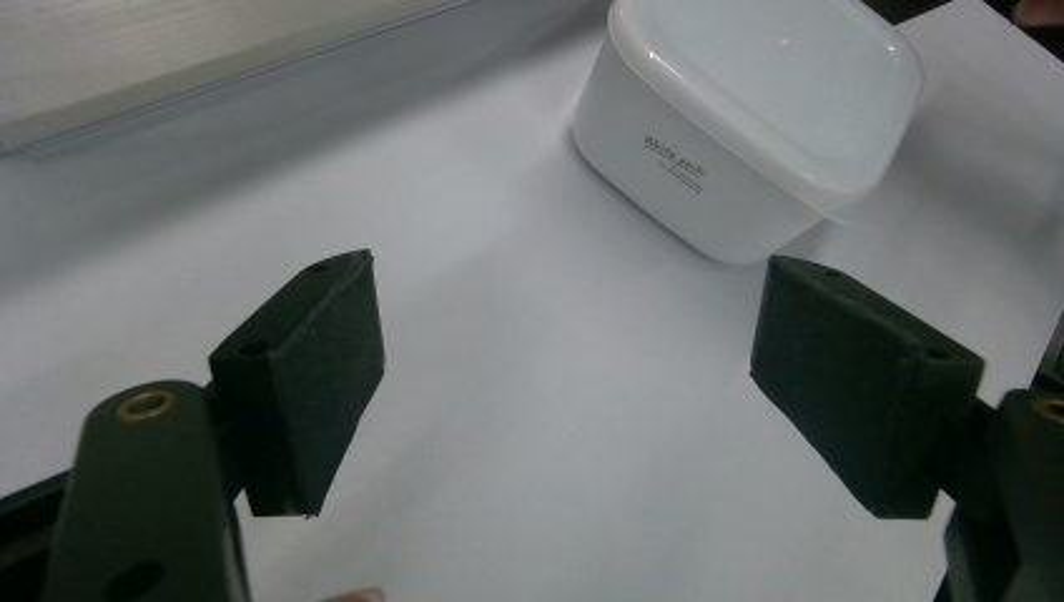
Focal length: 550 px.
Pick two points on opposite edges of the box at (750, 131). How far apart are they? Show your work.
Real size ≈ 12.3 cm
Opposite edges: (573, 131), (904, 131)
Apparent size = 904 - 573 = 331 px
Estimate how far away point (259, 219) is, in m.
0.186
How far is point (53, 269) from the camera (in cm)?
16.1
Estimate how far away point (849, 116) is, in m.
0.199
